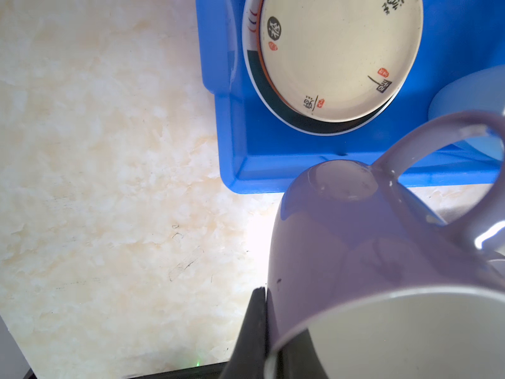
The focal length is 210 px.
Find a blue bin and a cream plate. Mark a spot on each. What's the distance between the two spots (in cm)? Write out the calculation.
Blue bin: pixel (479, 34), depth ≈ 24.5 cm
Cream plate: pixel (340, 49), depth ≈ 20.5 cm
Difference in the image plane ≈ 17.9 cm
Depth difference = 24.5 − 20.5 = 4.0 cm
Straight-line distance = √(difference in the image plane² + depth difference²) = √(17.9² + 4.0²) = 18.3 cm
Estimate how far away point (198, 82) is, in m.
0.25
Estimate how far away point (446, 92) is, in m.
0.24
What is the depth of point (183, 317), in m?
0.33
